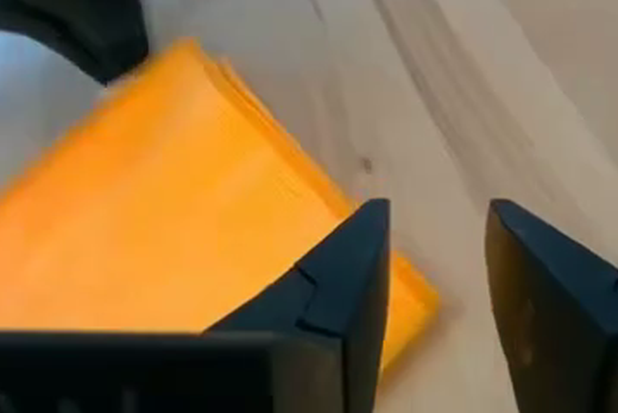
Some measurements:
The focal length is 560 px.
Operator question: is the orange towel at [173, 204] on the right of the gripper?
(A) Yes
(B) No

B

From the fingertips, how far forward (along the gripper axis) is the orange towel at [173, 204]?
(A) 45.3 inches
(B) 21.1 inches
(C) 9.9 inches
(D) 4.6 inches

D

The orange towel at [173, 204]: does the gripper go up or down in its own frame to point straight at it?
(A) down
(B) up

A

